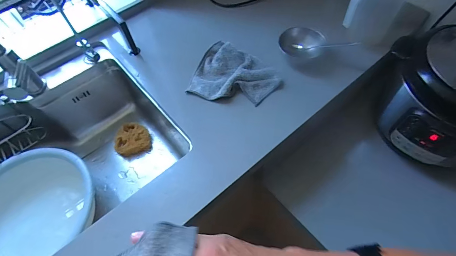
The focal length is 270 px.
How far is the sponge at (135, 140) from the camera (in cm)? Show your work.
Edges: (114, 140), (152, 140)
Physical size ≈ 11.2 cm
Size in pixels = 152 − 114 = 38 px
Depth = focal length × physical size / size in pixels = 270 × 11.2 / 38 = 79.6 cm
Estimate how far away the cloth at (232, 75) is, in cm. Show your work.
Edges: (204, 53), (273, 91)
Physical size ≈ 18.6 cm
Size in pixels = √((273 − 204)² + (91 − 53)²) = 79 px
Depth = focal length × physical size / size in pixels = 270 × 18.6 / 79 = 63.6 cm
